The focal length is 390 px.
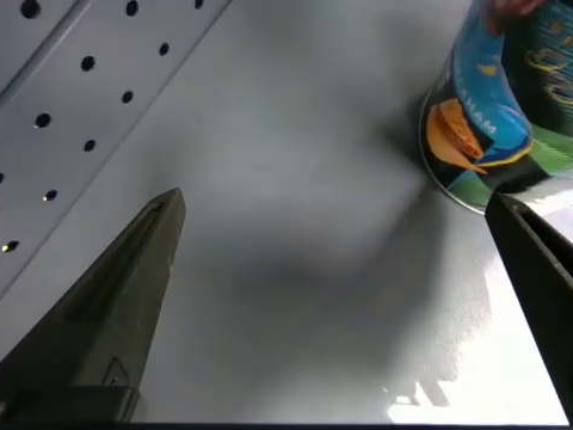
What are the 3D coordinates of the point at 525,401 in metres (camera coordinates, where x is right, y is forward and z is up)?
(0.085, 0.132, -0.066)

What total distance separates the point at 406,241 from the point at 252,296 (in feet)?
0.213

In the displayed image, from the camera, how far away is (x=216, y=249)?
0.540ft

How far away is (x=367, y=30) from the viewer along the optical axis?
0.167 metres

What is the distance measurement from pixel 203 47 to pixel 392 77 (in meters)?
0.086

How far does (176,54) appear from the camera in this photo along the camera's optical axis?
175mm

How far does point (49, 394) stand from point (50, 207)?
128mm

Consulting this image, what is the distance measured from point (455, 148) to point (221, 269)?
10.0 cm

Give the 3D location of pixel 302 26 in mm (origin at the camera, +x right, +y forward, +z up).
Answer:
(7, 174, 83)

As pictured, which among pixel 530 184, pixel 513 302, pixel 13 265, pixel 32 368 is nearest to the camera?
pixel 32 368

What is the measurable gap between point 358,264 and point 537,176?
7.0cm

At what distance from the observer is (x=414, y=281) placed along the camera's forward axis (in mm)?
147

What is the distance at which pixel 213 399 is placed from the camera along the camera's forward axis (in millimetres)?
153

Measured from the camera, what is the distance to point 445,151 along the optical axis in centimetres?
13.1

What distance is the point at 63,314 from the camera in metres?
0.081

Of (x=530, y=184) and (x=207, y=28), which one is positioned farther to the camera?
(x=207, y=28)

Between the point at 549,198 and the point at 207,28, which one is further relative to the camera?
the point at 207,28

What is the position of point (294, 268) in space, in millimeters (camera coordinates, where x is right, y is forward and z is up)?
(3, 157, -21)

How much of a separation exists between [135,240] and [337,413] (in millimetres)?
97

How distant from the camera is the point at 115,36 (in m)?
0.151

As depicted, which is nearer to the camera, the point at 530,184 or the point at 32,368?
the point at 32,368

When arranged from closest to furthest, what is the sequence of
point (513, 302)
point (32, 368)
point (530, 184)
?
point (32, 368) → point (530, 184) → point (513, 302)

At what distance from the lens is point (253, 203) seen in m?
0.165
